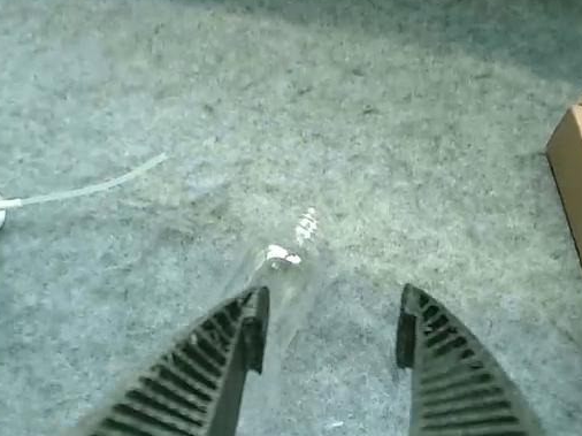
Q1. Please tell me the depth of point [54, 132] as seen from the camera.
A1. Roughly 316 mm.

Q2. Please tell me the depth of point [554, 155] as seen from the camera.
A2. Roughly 267 mm.

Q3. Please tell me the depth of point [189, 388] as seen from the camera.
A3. Roughly 95 mm.

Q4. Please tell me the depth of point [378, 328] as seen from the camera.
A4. Roughly 255 mm.

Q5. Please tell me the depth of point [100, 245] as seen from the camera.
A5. Roughly 286 mm.

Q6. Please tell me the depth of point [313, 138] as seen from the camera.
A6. Roughly 296 mm.

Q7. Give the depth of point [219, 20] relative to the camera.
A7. Roughly 333 mm from the viewpoint.

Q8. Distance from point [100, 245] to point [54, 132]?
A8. Looks like 81 mm.

